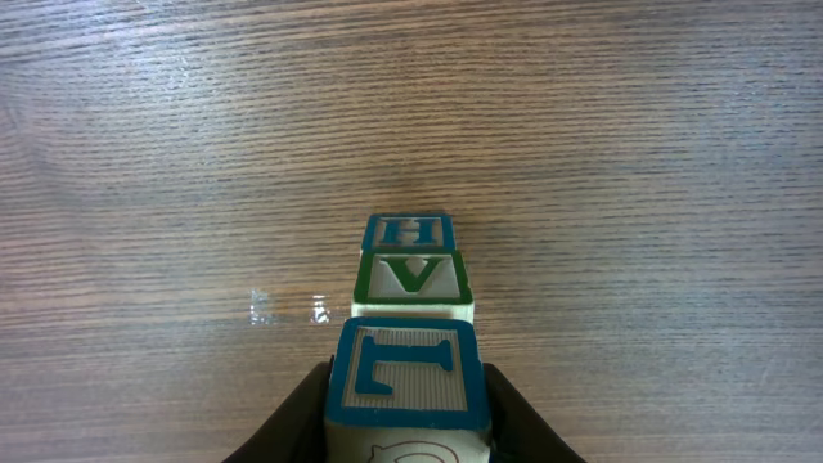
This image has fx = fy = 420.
From where the fingers are now, what move reaches the blue-faced top cube @ (413, 230)? Give all three directions.
Answer:
right 0.1 inches; up 0.6 inches; forward 1.9 inches
